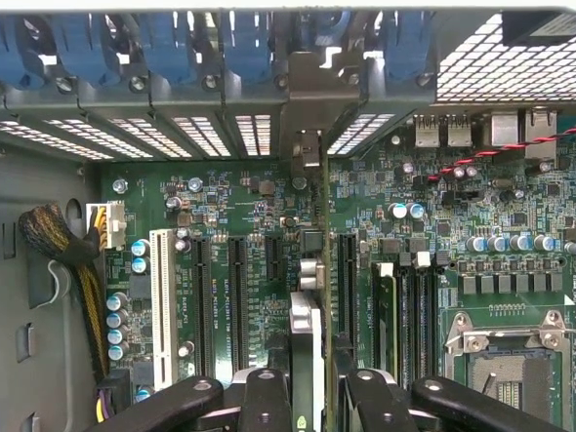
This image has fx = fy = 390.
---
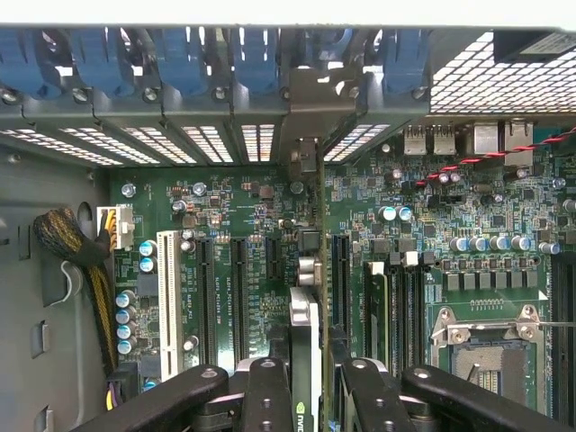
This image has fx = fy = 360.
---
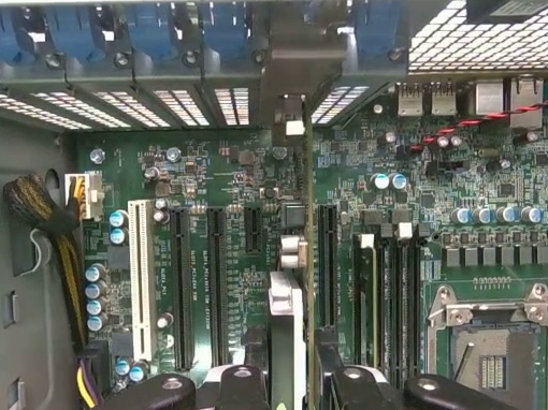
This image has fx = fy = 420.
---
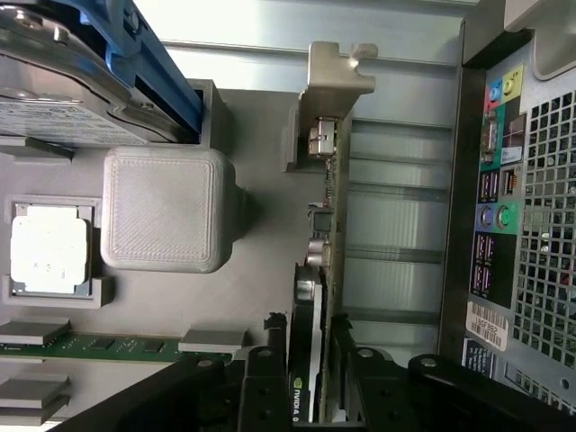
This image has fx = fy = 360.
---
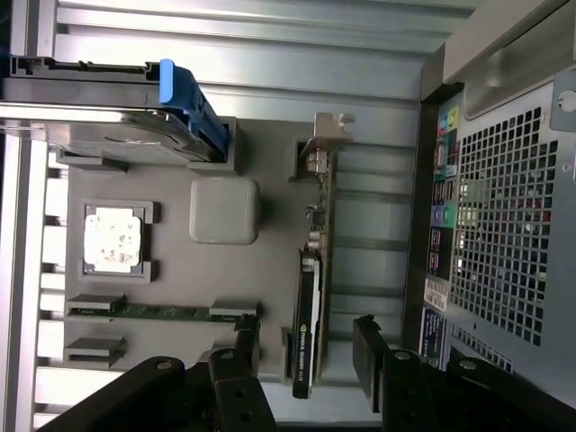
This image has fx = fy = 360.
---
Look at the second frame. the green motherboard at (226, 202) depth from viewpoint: 21.3cm
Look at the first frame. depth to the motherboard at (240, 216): 21.6cm
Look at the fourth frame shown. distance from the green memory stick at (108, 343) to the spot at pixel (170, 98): 15.1cm
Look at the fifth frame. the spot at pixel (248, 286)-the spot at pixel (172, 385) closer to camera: the spot at pixel (172, 385)
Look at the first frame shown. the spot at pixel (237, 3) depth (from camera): 6.8cm
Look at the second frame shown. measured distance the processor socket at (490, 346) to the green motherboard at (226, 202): 18.9cm
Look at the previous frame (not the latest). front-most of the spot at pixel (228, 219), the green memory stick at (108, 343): the spot at pixel (228, 219)
